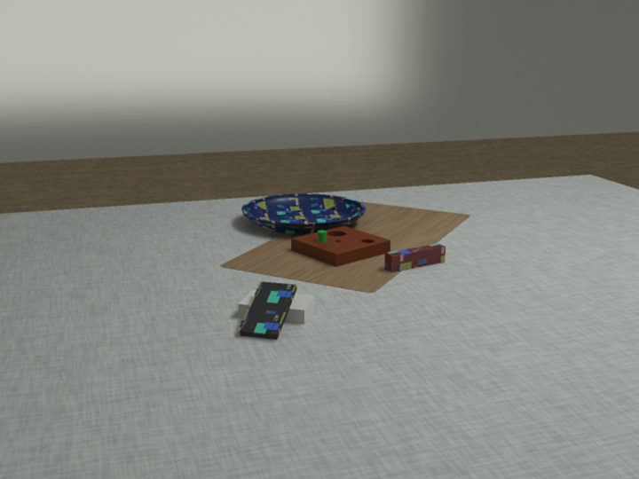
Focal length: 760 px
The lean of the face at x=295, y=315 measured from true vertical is 0°.
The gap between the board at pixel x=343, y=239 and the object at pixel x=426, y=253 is 50 mm.
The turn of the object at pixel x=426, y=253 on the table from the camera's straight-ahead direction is 60°.
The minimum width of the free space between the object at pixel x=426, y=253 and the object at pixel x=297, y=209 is 162 mm.
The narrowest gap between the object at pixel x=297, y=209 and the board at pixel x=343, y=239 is 8 mm.
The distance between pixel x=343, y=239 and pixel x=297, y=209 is 237 mm.
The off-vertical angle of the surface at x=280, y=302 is 70°.
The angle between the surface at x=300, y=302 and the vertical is 90°.
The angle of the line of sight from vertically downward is 74°.
